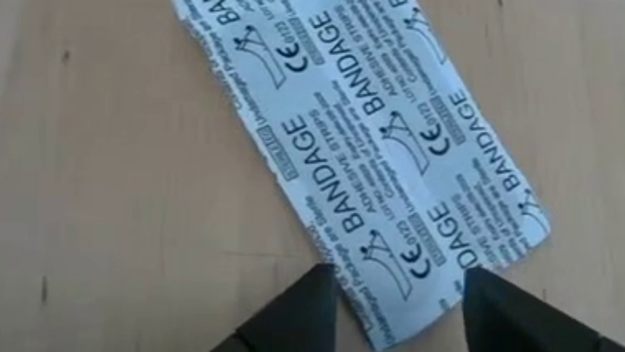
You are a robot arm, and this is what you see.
What is the depth value of the bandage packet at pixel column 361, row 129? Reply in plain English. -> Along the camera's viewing axis, the bandage packet at pixel column 361, row 129 is 11.7 centimeters out.
Camera distance of the surface at column 484, row 111? Reply in plain English. -> Seen from the camera, the surface at column 484, row 111 lies at a depth of 12.7 centimeters.
If you measured straight from the bandage packet at pixel column 361, row 129 to the surface at column 150, row 149 with a ruler, what would you get? Reply in plain English. -> Going straight from the bandage packet at pixel column 361, row 129 to the surface at column 150, row 149 covers 4.3 centimeters.
Work out how far the surface at column 320, row 347 is from the camera's viewpoint. Reply in plain English. -> As far as I can tell, the surface at column 320, row 347 is 8.1 centimeters from the camera.
Depth of the surface at column 150, row 149 from the viewer? Reply in plain English. -> The distance between the camera and the surface at column 150, row 149 comes out to 10.4 centimeters.
how far away is the surface at column 55, row 245 from the camera in this shot
Reply in plain English. -> The surface at column 55, row 245 appears at a camera distance of 9.5 centimeters.
Tell me the distance between the surface at column 320, row 347 and the surface at column 409, row 177. Reply in plain English. -> Measured point to point, the surface at column 320, row 347 and the surface at column 409, row 177 are 4.8 centimeters apart.
